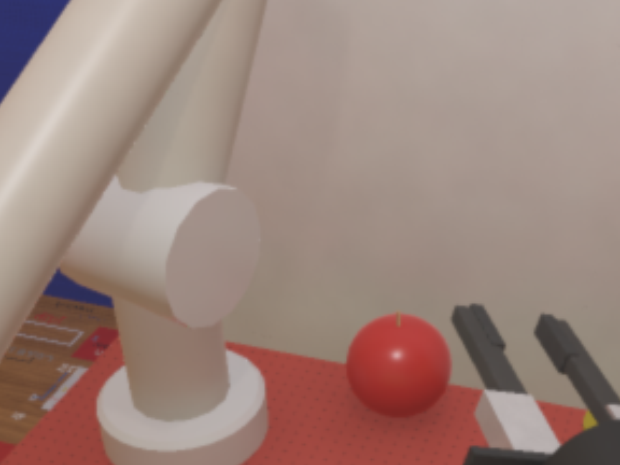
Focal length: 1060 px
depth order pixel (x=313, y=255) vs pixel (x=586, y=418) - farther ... pixel (x=313, y=255)
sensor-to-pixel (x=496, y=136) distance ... 73.5 centimetres
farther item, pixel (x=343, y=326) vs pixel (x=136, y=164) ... pixel (x=343, y=326)
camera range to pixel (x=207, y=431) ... 64.1 centimetres
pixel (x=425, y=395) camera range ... 66.5 centimetres
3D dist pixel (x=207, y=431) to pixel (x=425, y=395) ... 13.9 centimetres
